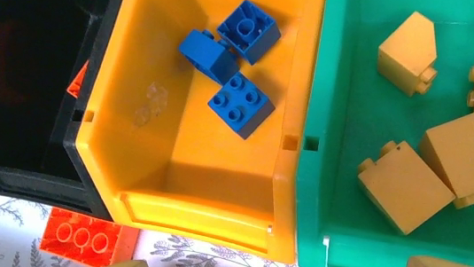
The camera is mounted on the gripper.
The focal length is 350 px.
- the small blue brick near (250, 29) physical width (m): 0.036
- estimated depth of the small blue brick near (250, 29) (m): 0.248
